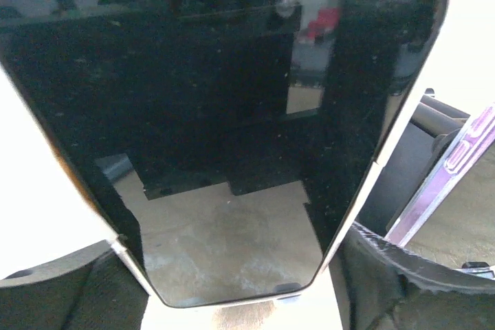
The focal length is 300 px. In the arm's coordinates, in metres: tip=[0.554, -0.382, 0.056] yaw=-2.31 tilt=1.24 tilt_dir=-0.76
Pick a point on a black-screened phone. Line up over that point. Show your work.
Black-screened phone: pixel (195, 137)
Spot straight below the gripper: (248, 217)
Gap right in the image ~ -0.013 m
Gap up in the image ~ -0.004 m
Image right, in the arm's axes = (cos(yaw), sin(yaw)) = (cos(-2.31), sin(-2.31)) = (-0.674, -0.739)
Image up, in the arm's axes = (-sin(yaw), cos(yaw)) = (0.739, -0.674)
Move = gap right * image right + gap up * image up = -0.013 * (-0.674, -0.739) + (-0.004) * (0.739, -0.674) = (0.006, 0.012) m
New position = tip + move = (0.554, -0.382) + (0.006, 0.012) = (0.560, -0.370) m
Distance to move = sqrt(0.006**2 + 0.012**2) = 0.013 m
Already lined up (within 0.02 m)? 0.013 < 0.02, so yes
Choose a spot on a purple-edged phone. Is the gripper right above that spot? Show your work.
Purple-edged phone: pixel (484, 127)
Spot straight below the gripper: (248, 217)
Gap right in the image ~ 0.067 m
Gap up in the image ~ 0.008 m
Image right, in the arm's axes = (cos(yaw), sin(yaw)) = (cos(-2.31), sin(-2.31)) = (-0.674, -0.739)
Image up, in the arm's axes = (-sin(yaw), cos(yaw)) = (0.739, -0.674)
Move = gap right * image right + gap up * image up = 0.067 * (-0.674, -0.739) + 0.008 * (0.739, -0.674) = (-0.039, -0.055) m
New position = tip + move = (0.554, -0.382) + (-0.039, -0.055) = (0.515, -0.437) m
Distance to move = sqrt((-0.039)**2 + (-0.055)**2) = 0.067 m
Lined up (within 0.02 m)? 0.067 >= 0.02, so no
